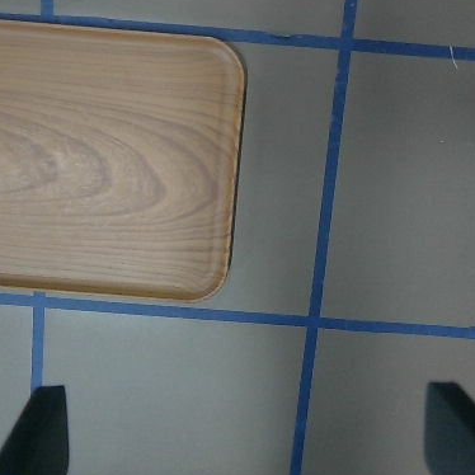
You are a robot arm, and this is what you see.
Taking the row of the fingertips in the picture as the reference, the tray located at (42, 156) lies above it.
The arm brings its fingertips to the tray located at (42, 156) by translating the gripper 0.142 m to the left, 0.048 m up and 0.338 m forward.
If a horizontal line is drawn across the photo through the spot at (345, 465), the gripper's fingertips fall above it.
